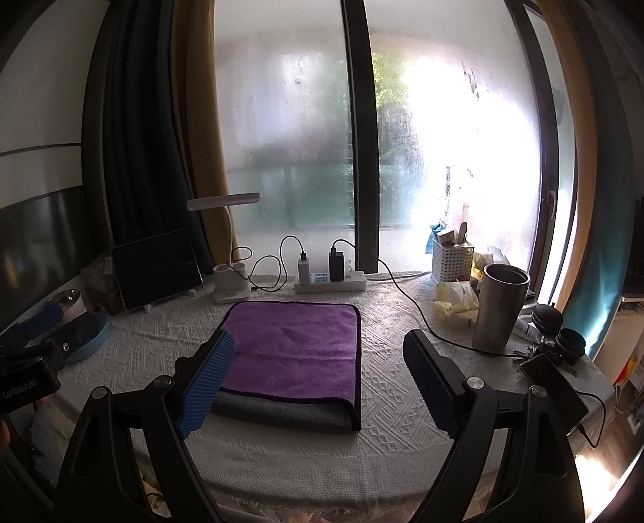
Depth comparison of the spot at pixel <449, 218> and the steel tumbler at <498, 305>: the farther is the spot at pixel <449, 218>.
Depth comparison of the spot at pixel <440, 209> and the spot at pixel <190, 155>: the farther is the spot at pixel <440, 209>.
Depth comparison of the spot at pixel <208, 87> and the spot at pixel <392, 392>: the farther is the spot at pixel <208, 87>.
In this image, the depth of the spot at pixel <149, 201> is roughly 63.6 centimetres.
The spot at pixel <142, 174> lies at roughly 59.3 centimetres from the camera.
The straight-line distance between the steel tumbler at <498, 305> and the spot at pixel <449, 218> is 54.1 centimetres.
